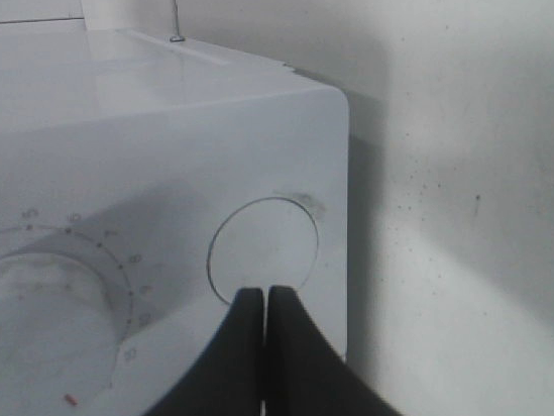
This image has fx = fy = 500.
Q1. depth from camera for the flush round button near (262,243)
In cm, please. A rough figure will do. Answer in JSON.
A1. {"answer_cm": 15}

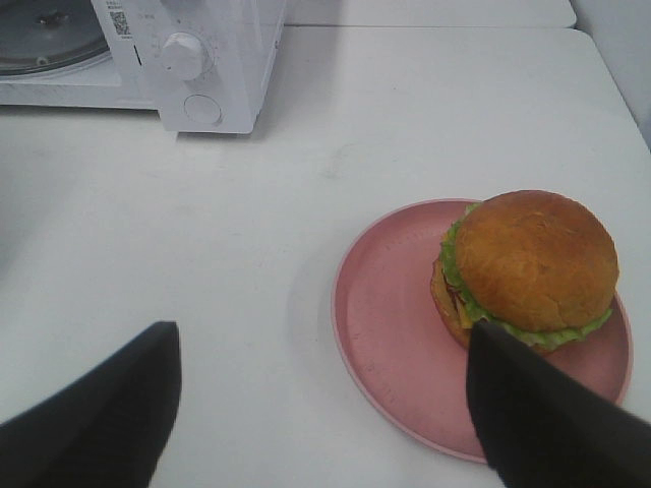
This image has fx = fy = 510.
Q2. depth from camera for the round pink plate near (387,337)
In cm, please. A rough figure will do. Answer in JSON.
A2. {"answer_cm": 38}

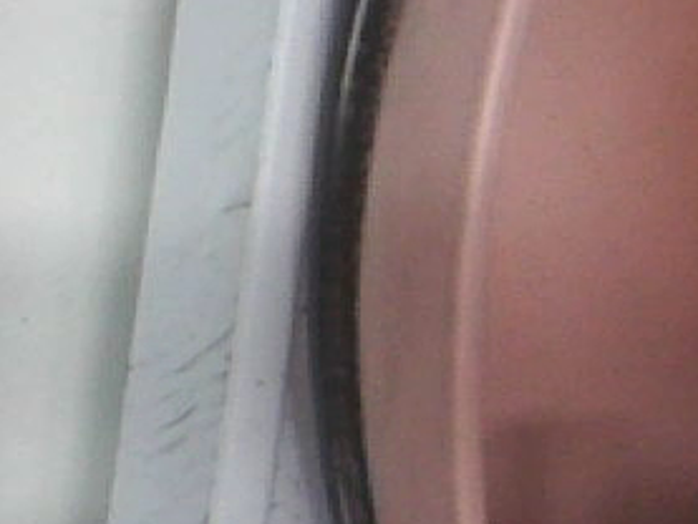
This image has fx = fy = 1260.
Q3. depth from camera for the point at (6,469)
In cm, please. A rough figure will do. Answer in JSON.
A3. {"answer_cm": 19}

